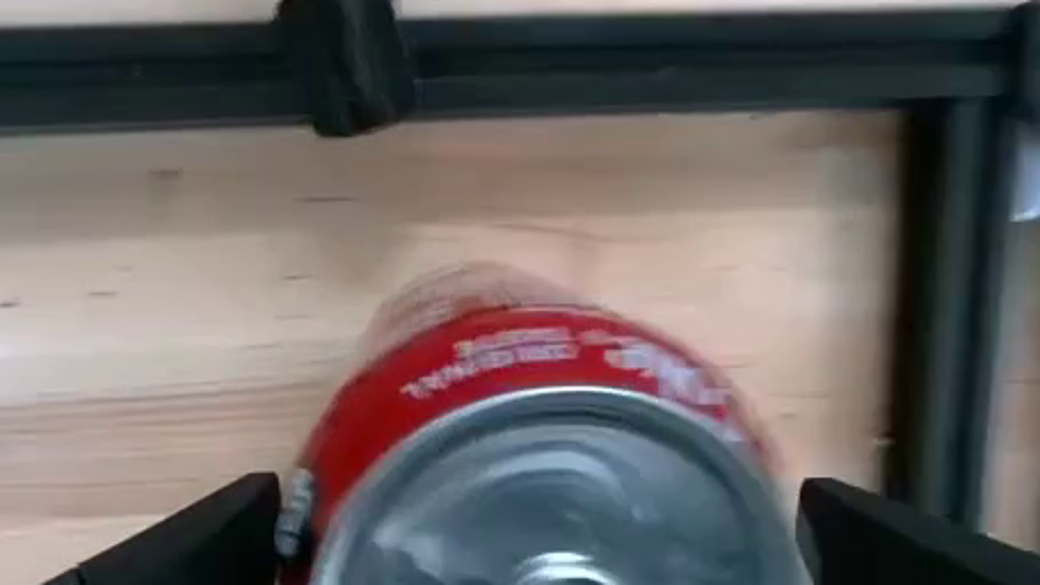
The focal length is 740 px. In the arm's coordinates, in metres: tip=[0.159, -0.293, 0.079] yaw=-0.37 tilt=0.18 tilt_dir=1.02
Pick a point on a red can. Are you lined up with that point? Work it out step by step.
Red can: pixel (531, 547)
Spot straight below the gripper: (561, 502)
Offset right in the picture ≈ -0.007 m
Offset up in the picture ≈ 0.002 m
Picture right, in the arm's axes = (cos(yaw), sin(yaw)) = (cos(-0.37), sin(-0.37)) = (0.932, -0.362)
Picture up, in the arm's axes = (-sin(yaw), cos(yaw)) = (0.362, 0.932)
Move = offset right × picture right + offset up × picture up = -0.007 × (0.932, -0.362) + 0.002 × (0.362, 0.932) = (-0.006, 0.004) m
Target = tip + move = (0.159, -0.293) + (-0.006, 0.004) = (0.153, -0.289) m
Distance to move = √((-0.006)² + 0.004²) = 0.007 m
Lined up (within 0.02 m)? 0.007 < 0.02, so yes
